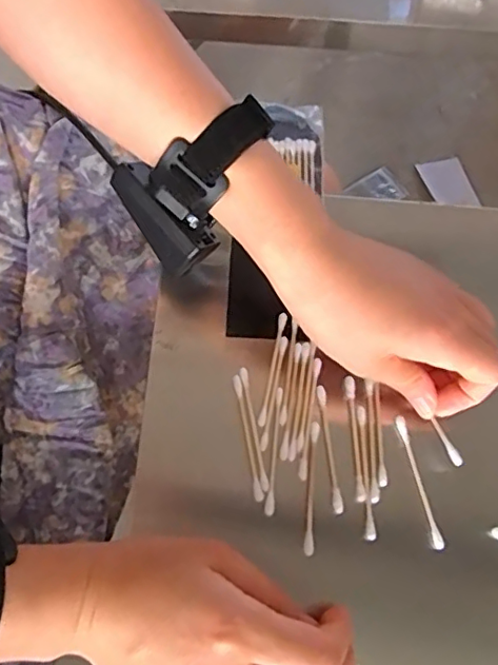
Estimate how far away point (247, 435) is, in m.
0.335
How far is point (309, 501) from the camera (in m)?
0.325
